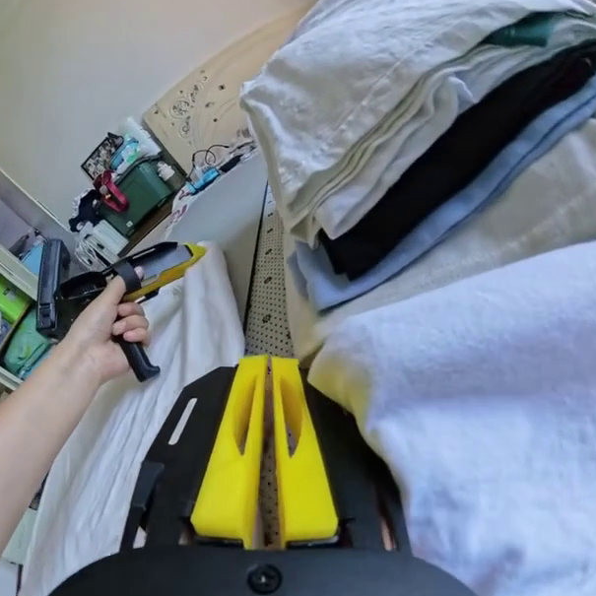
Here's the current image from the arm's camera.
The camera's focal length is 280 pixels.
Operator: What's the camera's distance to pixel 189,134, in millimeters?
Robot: 2088 millimeters from the camera.
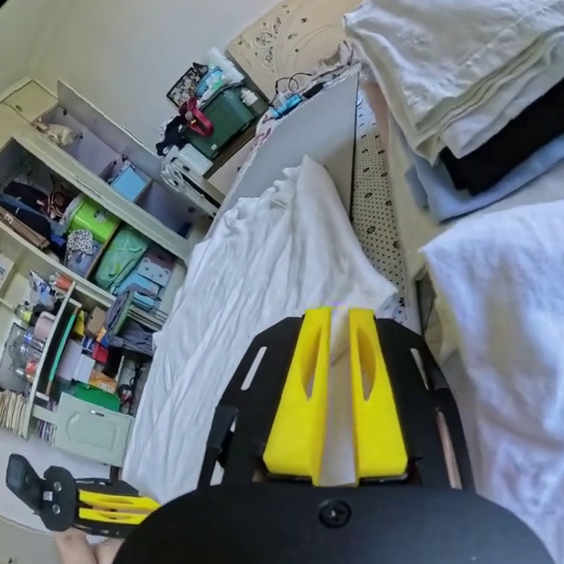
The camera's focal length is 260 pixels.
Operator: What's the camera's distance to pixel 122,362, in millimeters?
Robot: 2715 millimeters from the camera.
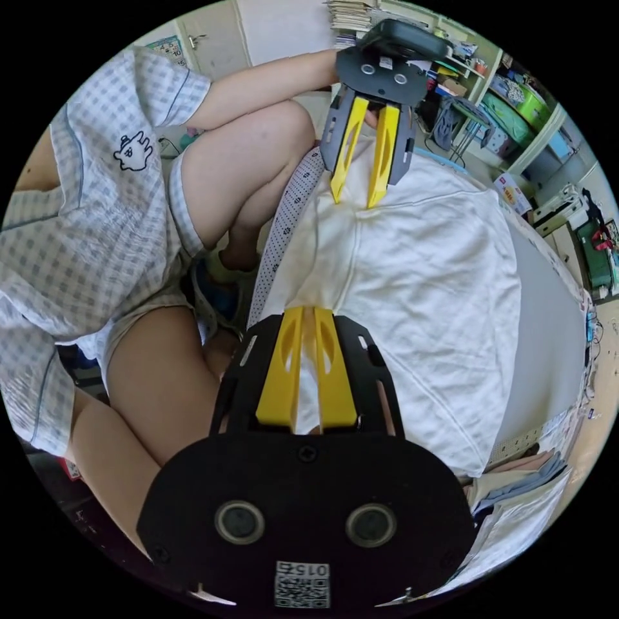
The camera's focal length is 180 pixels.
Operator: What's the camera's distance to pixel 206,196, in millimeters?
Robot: 326 millimeters from the camera.
